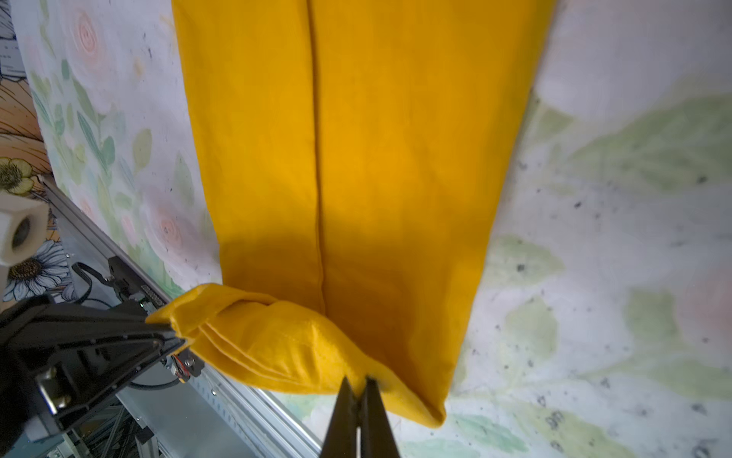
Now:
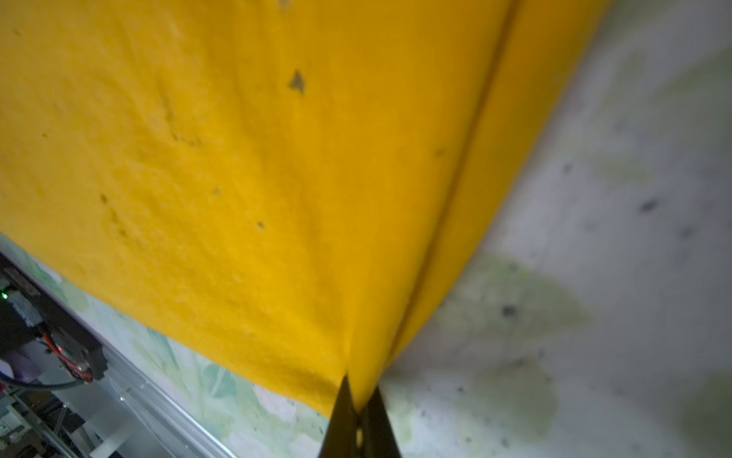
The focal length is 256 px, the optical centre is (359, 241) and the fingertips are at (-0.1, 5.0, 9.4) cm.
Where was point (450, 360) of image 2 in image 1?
[489, 305]
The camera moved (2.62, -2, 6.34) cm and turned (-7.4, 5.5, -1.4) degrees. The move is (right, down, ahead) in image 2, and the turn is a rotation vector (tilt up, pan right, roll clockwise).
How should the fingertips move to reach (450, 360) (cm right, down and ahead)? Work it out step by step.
Same point in image 1: (489, 305)
Lens distortion: small
With the camera's turn undone = (489, 305) rotated by (7.4, -5.5, 1.4) degrees = (456, 272)
Parallax in y = 272 - 360 = -88 px
Pixels from centre = 272 - 241 = 31 px
Depth = (focal length * move down - pixels from centre * move ahead) / parallax = (256 * (-2) - 31 * 6.34) / (-88) = (-512 - 196.54) / (-88) = -708.54 / (-88) = 8.1 cm
Right of the camera ≈ 2.9 cm
Down from the camera ≈ 3.5 cm
Offset = (right, down, depth) - fingertips = (2.9, 3.5, 8.1) - (-0.1, 5.0, 9.4) = (3.0, -1.5, -1.3) cm
Between the fingers? no
